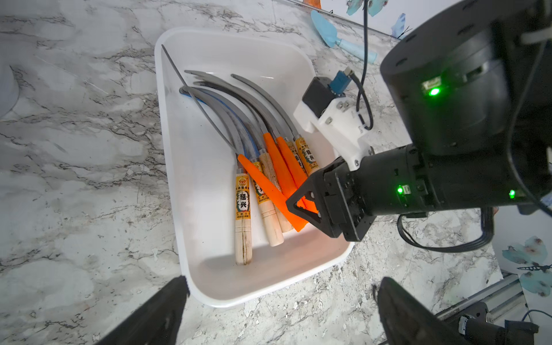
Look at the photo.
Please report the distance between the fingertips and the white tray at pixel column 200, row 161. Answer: The gap is 25.7 cm.
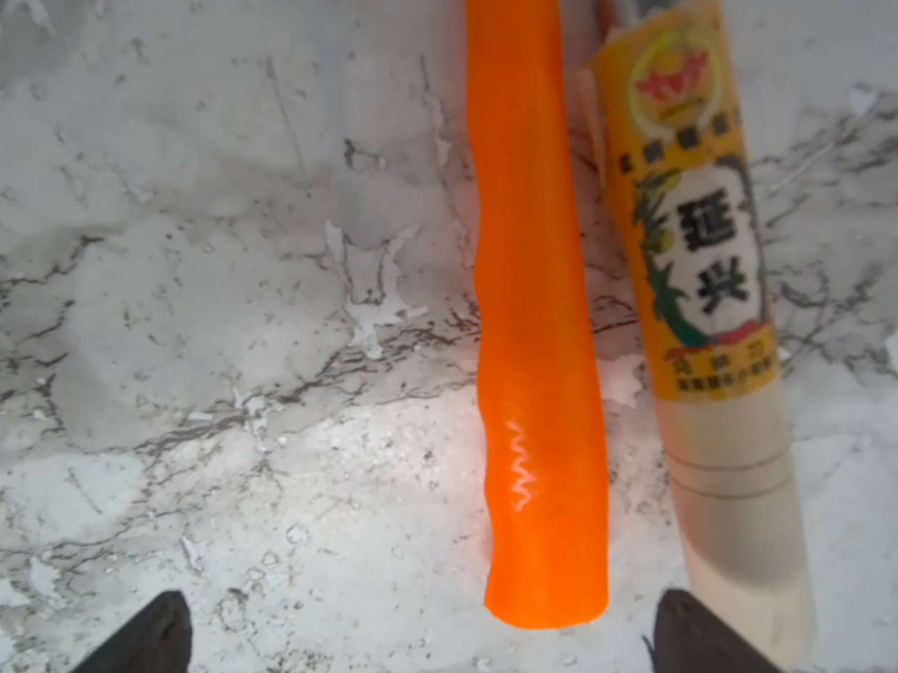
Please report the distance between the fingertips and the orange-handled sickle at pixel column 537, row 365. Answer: The gap is 5.4 cm.
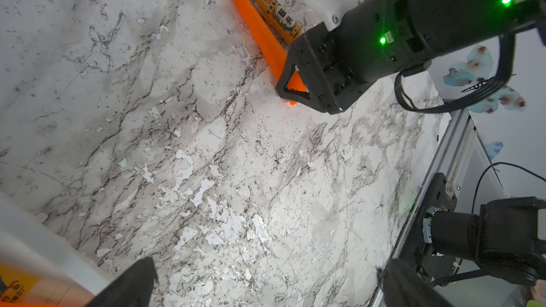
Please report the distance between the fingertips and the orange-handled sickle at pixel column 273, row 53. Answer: The gap is 22.0 cm.
